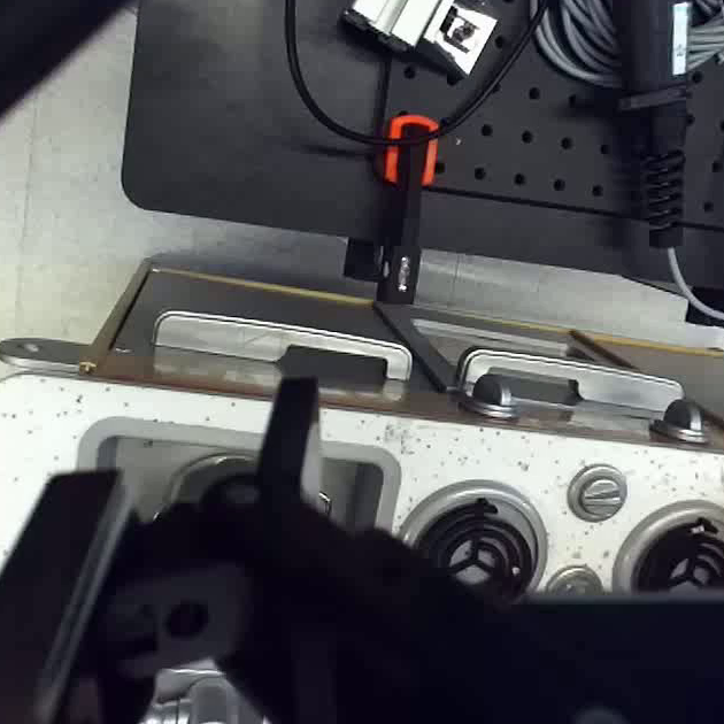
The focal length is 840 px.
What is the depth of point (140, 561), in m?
0.109
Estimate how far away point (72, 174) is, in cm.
113.0
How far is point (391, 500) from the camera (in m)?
0.702
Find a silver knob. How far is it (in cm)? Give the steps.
Pixel: (597, 490)
Opposite edges: (568, 493), (626, 493)
Size in the image = 626 - 568 = 58 px
Actual size ≈ 5.3 cm
Depth = focal length * actual size / size in the image = 840 * 5.3 / 58 = 76.8 cm
